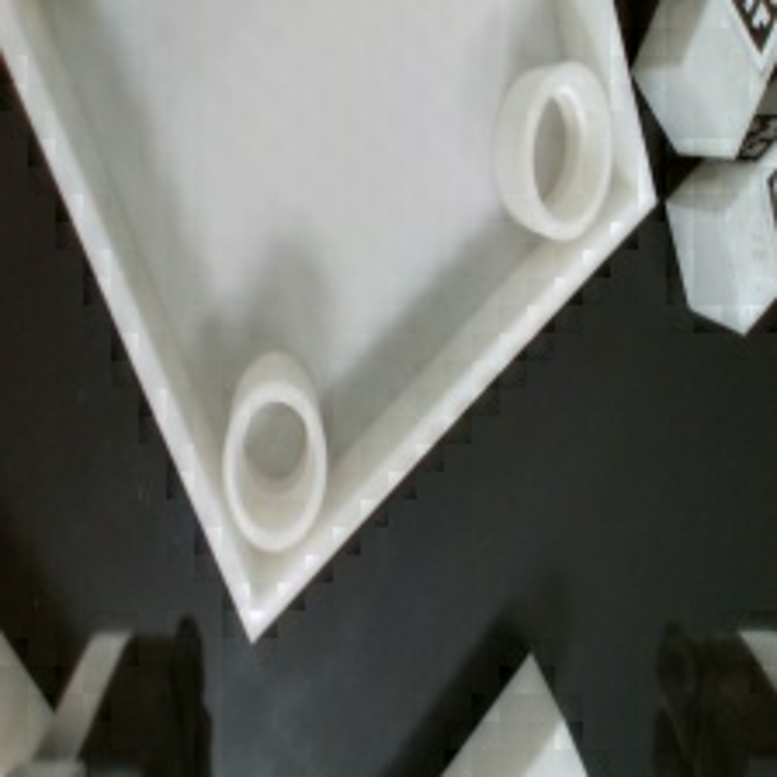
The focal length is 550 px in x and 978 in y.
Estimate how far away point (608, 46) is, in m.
0.182
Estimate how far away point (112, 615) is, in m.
0.200
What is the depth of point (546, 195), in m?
0.209
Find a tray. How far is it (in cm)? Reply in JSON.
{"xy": [383, 209], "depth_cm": 20.0}
